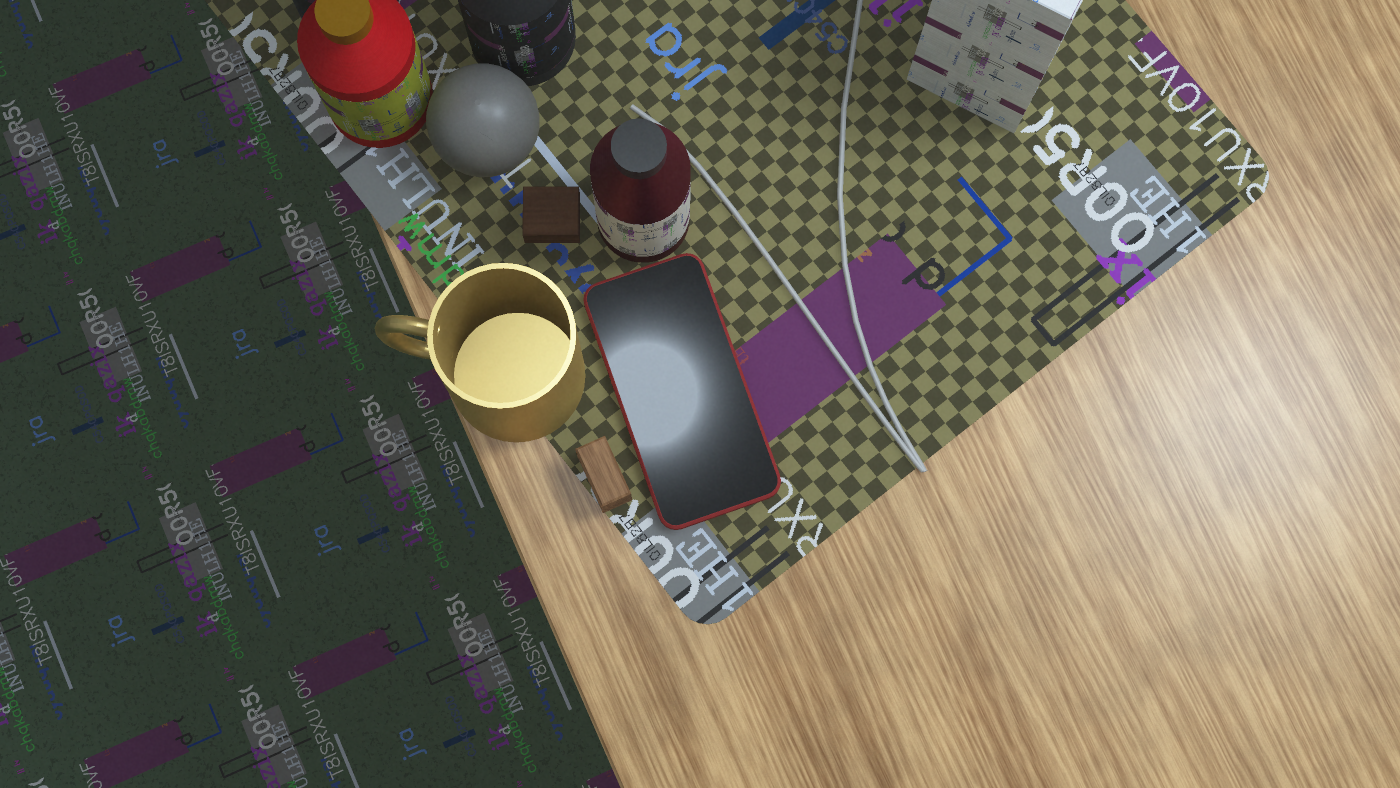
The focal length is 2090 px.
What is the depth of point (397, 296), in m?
1.92
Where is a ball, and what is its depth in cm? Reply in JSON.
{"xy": [482, 120], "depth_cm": 120.0}
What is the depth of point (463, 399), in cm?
112.5
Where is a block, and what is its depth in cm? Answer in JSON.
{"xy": [551, 214], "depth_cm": 123.7}
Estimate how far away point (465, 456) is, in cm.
189.7
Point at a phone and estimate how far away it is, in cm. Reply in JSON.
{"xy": [681, 391], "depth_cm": 122.9}
